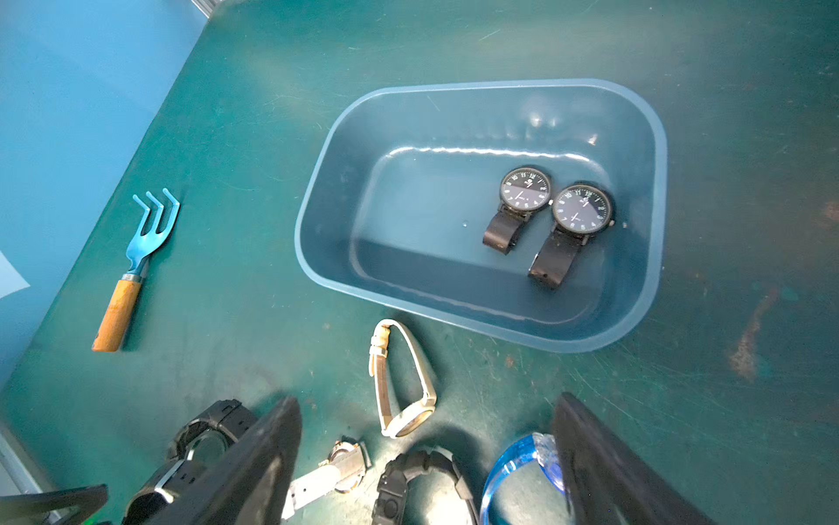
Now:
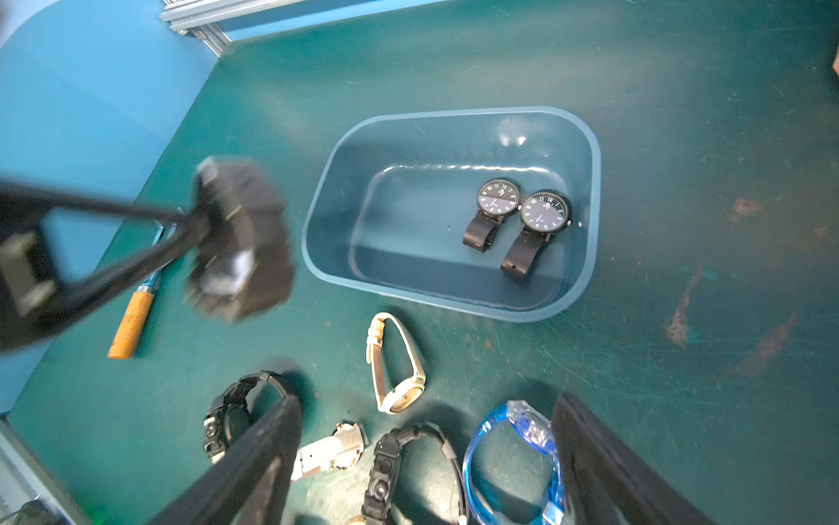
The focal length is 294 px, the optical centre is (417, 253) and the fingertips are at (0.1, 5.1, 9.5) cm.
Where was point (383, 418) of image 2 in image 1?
[387, 439]
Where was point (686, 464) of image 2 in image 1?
[750, 522]
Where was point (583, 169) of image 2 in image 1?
[631, 157]
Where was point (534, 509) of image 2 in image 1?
out of view
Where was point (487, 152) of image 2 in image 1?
[513, 134]
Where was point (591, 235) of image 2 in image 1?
[653, 243]
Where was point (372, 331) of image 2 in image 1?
[376, 341]
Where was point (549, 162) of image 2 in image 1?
[590, 147]
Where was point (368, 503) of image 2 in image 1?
out of view
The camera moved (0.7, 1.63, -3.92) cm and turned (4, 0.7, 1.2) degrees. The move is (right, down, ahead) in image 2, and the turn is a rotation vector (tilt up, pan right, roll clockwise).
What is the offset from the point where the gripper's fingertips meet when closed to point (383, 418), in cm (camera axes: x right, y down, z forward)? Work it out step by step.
In image 1: (387, 439)
Lens distortion: small
With the camera's turn undone = (387, 439) rotated by (-4, -0.7, -1.2) degrees = (386, 470)
Disparity in y = 470 − 418 = 52 px
Pixels from centre = 470 − 253 = 217 px
Depth = (focal length × move down − pixels from centre × move ahead) ÷ disparity = (294 × 1.63 − 217 × (-3.92)) ÷ 52 = (479.22 − (-850.64)) ÷ 52 = 1329.86 ÷ 52 = 25.6 cm
Right of the camera ≈ -2.9 cm
Down from the camera ≈ 13.4 cm
Offset = (right, down, depth) − fingertips = (-2.9, 13.4, 25.6) − (0.1, 5.1, 9.5) = (-3.0, 8.3, 16.1) cm
Is that point where the fingertips would close? no
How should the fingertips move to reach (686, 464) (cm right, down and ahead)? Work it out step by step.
In image 1: (750, 522)
Lens distortion: small
With the camera's turn undone = (750, 522) rotated by (-4, -0.7, -1.2) degrees = (770, 550)
Disparity in y = 550 − 464 = 86 px
Pixels from centre = 550 − 253 = 297 px
Depth = (focal length × move down − pixels from centre × move ahead) ÷ disparity = (294 × 1.63 − 297 × (-3.92)) ÷ 86 = (479.22 − (-1164.24)) ÷ 86 = 1643.46 ÷ 86 = 19.1 cm
Right of the camera ≈ 17.5 cm
Down from the camera ≈ 12.8 cm
Offset = (right, down, depth) − fingertips = (17.5, 12.8, 19.1) − (0.1, 5.1, 9.5) = (17.4, 7.7, 9.6) cm
Is that point where the fingertips would close? no
